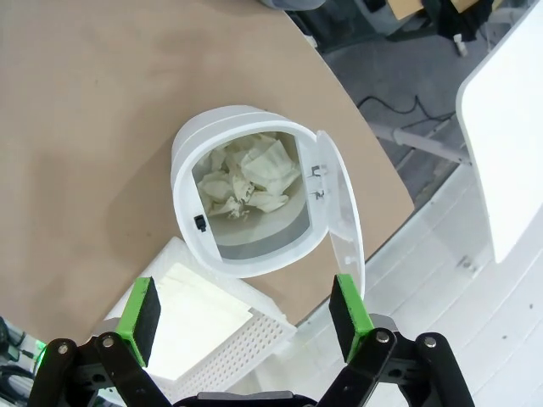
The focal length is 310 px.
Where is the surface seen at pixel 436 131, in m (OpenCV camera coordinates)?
(0.932, -0.450, 1.546)

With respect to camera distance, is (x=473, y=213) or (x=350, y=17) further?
(x=473, y=213)

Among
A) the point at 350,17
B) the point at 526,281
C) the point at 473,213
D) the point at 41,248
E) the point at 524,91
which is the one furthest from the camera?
the point at 473,213

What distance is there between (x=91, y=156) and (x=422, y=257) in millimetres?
1580

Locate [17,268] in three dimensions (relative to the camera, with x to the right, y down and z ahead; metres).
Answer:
(-0.352, 0.079, 0.316)

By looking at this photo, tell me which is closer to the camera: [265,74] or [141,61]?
[141,61]

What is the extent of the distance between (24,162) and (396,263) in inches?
65.64

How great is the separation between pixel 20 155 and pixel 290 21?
0.351 metres

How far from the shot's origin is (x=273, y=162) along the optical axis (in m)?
0.320

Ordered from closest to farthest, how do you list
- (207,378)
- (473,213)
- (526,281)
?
(207,378) → (526,281) → (473,213)

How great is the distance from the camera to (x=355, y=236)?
15.8cm

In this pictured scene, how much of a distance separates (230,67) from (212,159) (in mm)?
105

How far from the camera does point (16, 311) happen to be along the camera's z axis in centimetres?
33.7

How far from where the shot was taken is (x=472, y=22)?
812 mm

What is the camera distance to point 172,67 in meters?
0.294

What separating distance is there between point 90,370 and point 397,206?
485 millimetres

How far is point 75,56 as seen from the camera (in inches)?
9.90

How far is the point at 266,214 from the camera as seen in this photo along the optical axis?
1.163ft

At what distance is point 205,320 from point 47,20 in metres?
0.458

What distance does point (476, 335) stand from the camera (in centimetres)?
104.2

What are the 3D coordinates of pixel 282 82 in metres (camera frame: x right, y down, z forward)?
(0.012, -0.149, 0.339)

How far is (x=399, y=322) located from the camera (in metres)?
1.348

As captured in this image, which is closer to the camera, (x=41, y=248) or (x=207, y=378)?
(x=41, y=248)
